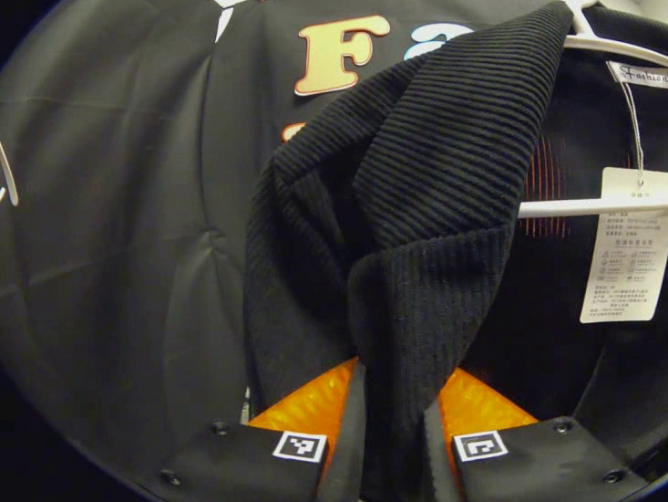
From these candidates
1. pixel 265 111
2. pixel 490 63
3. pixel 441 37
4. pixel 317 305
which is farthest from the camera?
pixel 265 111

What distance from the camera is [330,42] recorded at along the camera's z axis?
614 millimetres

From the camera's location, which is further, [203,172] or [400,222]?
[203,172]

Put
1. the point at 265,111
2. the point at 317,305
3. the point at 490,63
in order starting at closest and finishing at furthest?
1. the point at 490,63
2. the point at 317,305
3. the point at 265,111

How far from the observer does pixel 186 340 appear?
66.3 cm

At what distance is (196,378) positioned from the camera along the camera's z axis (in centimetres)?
66.0

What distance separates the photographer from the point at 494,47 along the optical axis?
0.07 m

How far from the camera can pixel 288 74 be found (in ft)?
2.17

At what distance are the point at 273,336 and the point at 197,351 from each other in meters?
0.69

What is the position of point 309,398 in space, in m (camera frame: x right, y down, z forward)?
(-0.012, 0.062, 0.097)

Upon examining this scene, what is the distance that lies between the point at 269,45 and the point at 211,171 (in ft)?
1.55

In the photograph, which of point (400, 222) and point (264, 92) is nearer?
point (400, 222)

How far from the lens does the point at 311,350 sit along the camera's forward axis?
14.4 cm

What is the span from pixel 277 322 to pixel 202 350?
0.70 metres

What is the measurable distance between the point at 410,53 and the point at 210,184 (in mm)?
676

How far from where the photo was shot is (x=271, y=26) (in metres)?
0.66

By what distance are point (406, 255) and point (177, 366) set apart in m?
0.76

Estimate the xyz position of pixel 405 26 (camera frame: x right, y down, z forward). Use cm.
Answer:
(15.5, -69.2, 55.1)

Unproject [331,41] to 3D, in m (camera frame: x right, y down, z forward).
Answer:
(-0.044, -0.648, 0.613)

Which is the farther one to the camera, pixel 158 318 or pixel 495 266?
pixel 158 318

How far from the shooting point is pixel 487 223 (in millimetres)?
78

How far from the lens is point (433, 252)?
85mm
